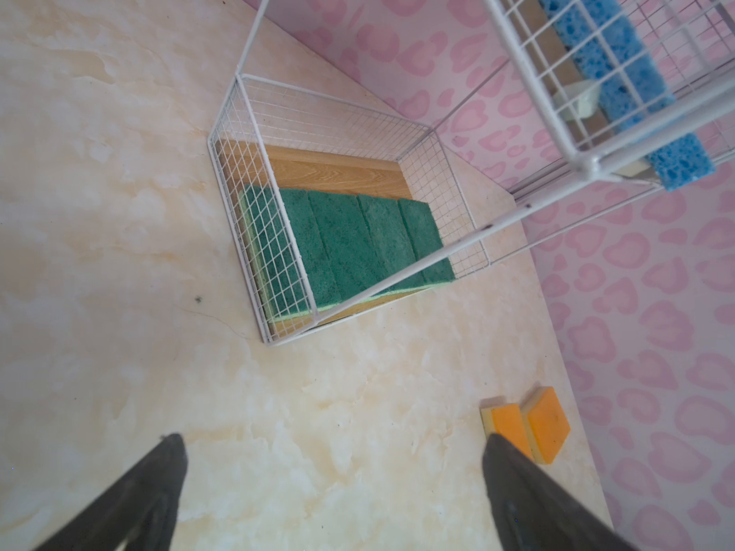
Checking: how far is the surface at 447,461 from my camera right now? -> about 36.8 cm
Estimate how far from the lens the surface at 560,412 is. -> about 55.3 cm
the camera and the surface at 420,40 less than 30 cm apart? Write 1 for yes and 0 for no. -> 0
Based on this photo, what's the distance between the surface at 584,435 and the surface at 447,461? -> about 42.7 cm
